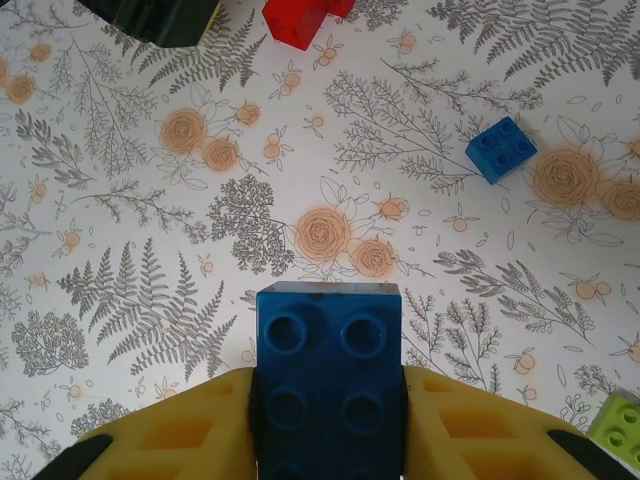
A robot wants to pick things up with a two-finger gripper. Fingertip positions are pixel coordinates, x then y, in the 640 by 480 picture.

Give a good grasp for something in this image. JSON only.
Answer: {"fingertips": [[464, 175], [530, 131]]}

